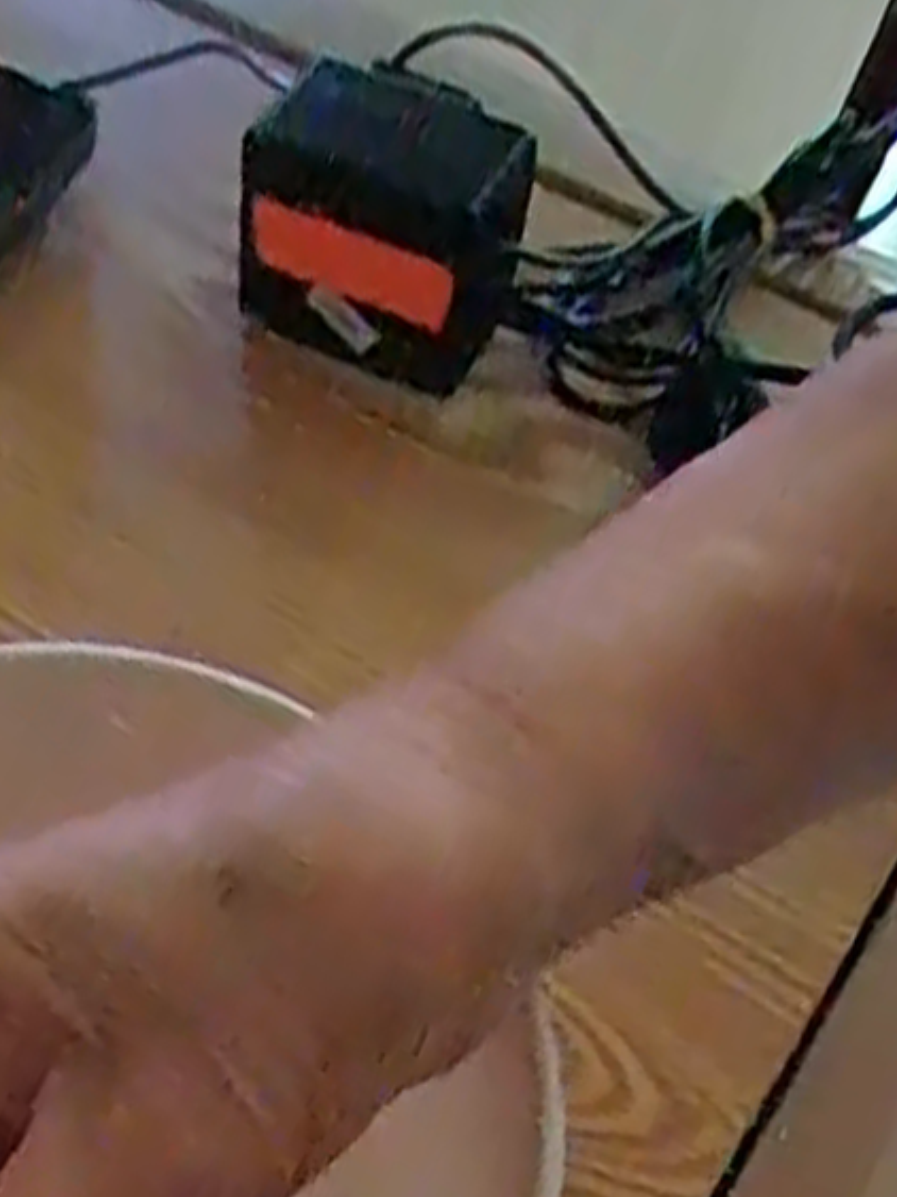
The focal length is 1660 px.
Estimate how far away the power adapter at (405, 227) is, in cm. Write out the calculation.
Endpoints: (239, 163), (515, 266)
Actual size ≈ 9.0 cm
Apparent size = √((515 - 239)² + (266 - 163)²) = 295 px
Distance = focal length · actual size / apparent size = 1660 · 9.0 / 295 = 50.6 cm
